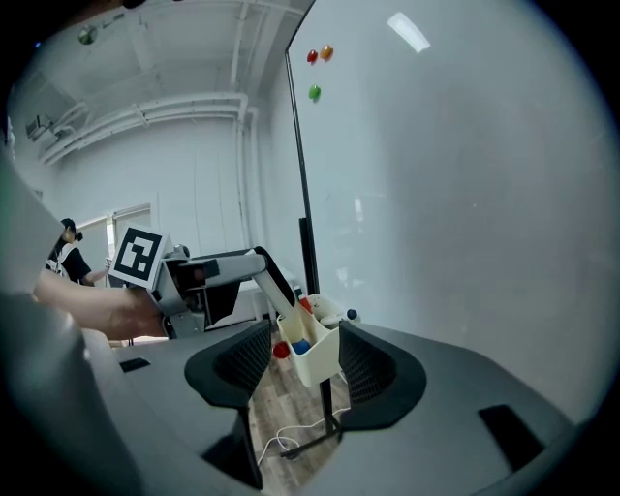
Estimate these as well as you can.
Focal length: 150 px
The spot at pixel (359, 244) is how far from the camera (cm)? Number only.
18.5
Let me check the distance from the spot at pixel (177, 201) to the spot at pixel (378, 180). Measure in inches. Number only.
83.0
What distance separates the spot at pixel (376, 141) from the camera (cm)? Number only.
12.9
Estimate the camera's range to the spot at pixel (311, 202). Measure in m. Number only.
0.282
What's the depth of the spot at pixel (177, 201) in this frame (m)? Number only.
1.362
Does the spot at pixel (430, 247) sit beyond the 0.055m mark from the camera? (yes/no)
yes
